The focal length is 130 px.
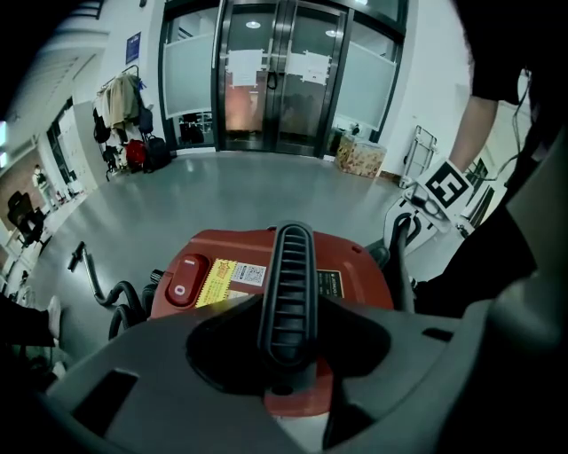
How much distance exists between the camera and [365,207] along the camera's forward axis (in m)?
1.112

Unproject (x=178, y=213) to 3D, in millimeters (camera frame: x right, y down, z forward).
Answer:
(-760, -103, 800)

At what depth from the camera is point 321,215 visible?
94.9cm

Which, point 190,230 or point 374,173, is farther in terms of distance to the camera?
point 374,173

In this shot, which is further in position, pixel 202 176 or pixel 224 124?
pixel 224 124

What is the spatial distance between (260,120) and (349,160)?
1425mm

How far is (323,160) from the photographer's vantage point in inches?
79.17

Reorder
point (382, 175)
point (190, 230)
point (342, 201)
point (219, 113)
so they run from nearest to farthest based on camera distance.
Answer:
point (190, 230)
point (342, 201)
point (219, 113)
point (382, 175)

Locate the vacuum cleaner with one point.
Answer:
[355,266]

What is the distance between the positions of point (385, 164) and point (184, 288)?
2704 millimetres

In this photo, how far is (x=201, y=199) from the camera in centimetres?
93.8

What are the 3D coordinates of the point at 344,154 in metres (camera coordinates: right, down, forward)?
(0.839, -1.044, 1.678)

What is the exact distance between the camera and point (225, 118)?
1.599m

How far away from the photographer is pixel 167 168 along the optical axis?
138.4 centimetres

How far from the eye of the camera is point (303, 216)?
91.0 centimetres

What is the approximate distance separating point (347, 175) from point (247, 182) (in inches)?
52.29

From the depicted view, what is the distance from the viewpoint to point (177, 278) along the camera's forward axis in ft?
0.378

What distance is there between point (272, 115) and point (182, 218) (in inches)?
74.34

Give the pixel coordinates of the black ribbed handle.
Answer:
(286, 285)
